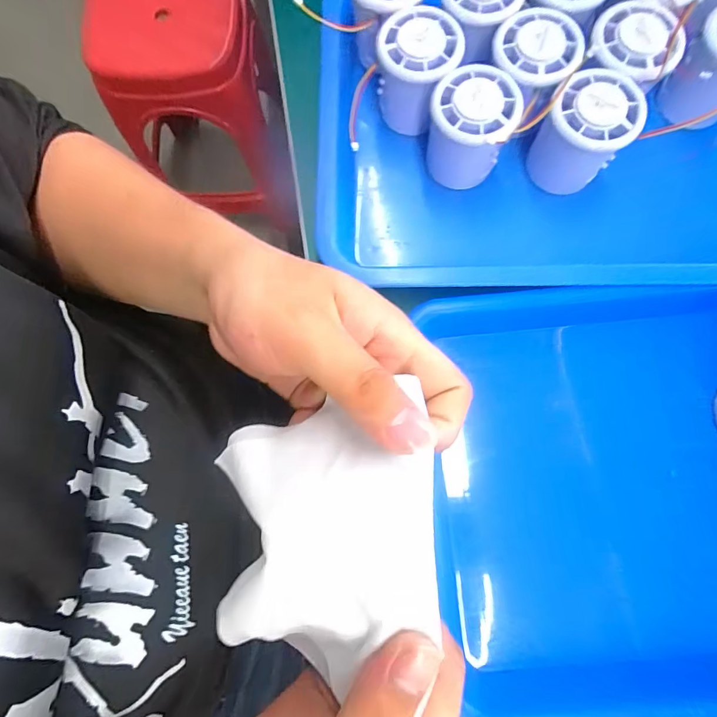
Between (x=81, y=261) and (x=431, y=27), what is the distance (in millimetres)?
276

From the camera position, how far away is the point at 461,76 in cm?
25.4

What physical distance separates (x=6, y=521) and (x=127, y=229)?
16.2 cm

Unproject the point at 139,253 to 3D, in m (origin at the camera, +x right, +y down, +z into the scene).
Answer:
(-0.129, -0.062, 0.235)

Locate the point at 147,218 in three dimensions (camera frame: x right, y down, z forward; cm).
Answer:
(-11.9, -7.9, 22.5)

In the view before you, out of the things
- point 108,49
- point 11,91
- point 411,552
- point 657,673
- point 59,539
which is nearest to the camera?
point 411,552

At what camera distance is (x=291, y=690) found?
19.7cm

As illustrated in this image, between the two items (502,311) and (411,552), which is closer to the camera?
(411,552)

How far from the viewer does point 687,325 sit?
0.861ft

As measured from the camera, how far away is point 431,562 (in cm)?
15.4

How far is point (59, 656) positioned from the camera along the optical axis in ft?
0.675

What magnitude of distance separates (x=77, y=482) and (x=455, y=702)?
0.202m

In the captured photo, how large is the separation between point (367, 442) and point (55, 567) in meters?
0.176

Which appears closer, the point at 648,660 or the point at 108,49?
the point at 648,660

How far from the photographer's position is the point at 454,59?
0.257 metres

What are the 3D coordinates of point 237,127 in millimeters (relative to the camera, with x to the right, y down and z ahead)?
(-245, -469, 808)

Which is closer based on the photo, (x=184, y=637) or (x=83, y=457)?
(x=83, y=457)

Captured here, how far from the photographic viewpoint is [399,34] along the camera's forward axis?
0.263m

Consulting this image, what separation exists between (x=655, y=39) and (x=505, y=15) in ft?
0.306

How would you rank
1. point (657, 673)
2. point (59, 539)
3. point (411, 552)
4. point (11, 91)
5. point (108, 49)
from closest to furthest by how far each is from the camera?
point (411, 552) < point (59, 539) < point (657, 673) < point (11, 91) < point (108, 49)

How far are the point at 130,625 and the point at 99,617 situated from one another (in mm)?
19

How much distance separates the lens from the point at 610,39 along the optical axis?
254mm

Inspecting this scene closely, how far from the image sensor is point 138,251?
23.5cm
